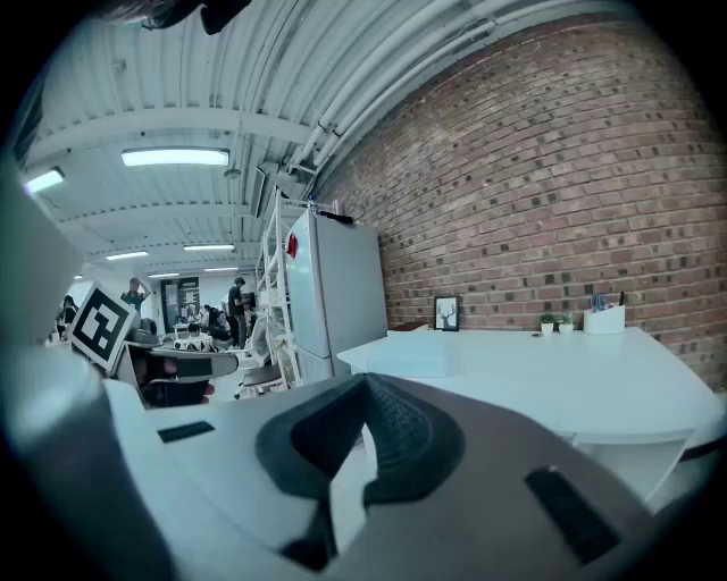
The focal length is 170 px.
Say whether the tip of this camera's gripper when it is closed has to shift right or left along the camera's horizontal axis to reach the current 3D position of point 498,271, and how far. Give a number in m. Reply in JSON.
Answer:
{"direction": "right", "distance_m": 0.661}

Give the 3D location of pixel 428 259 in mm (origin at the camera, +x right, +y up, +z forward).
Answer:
(395, 195, 1038)

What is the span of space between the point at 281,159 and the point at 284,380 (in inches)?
106.37

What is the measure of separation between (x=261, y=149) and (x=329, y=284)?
7.214 feet

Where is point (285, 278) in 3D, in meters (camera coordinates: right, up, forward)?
(-0.658, 0.095, 1.333)

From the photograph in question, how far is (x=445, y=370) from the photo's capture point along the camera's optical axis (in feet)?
1.502

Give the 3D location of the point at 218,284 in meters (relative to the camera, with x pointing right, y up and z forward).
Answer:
(-4.190, 0.169, 4.021)

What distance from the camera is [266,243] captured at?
198.1 centimetres

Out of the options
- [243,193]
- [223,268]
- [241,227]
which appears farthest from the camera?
[223,268]

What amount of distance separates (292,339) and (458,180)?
1605 mm

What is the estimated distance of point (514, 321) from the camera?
679 millimetres

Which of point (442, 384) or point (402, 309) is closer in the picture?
point (442, 384)

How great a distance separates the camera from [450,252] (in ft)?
3.030

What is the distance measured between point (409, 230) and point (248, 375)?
1.909 metres

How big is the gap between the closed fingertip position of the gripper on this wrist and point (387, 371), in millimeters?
451

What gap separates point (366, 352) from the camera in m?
0.781

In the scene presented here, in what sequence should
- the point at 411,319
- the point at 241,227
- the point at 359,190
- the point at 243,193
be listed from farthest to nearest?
the point at 241,227 > the point at 243,193 > the point at 359,190 > the point at 411,319

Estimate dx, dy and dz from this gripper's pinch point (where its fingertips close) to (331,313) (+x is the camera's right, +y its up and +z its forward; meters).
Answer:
(-0.195, -0.084, 0.871)

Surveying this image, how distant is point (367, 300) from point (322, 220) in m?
0.590

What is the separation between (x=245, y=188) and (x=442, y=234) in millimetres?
3138

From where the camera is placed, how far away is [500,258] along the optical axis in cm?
71.4

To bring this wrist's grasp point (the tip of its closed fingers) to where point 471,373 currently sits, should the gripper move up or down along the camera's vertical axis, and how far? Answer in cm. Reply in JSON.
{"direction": "down", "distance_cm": 19.9}

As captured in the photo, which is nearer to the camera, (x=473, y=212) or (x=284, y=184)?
(x=473, y=212)

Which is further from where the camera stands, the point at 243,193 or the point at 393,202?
the point at 243,193

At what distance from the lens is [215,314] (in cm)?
442.8

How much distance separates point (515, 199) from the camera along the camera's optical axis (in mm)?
614

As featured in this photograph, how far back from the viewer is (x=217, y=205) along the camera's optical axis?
8.158 feet
